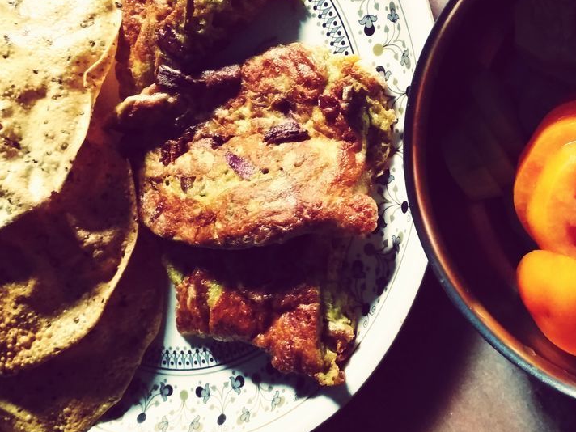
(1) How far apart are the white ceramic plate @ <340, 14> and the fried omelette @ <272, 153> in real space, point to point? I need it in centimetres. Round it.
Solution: 6
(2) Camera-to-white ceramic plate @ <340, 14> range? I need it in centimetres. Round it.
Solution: 48
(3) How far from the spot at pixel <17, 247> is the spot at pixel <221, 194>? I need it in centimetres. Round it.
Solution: 10
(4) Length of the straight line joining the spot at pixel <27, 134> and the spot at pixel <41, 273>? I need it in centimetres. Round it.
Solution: 6
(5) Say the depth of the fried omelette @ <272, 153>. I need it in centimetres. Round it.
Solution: 47
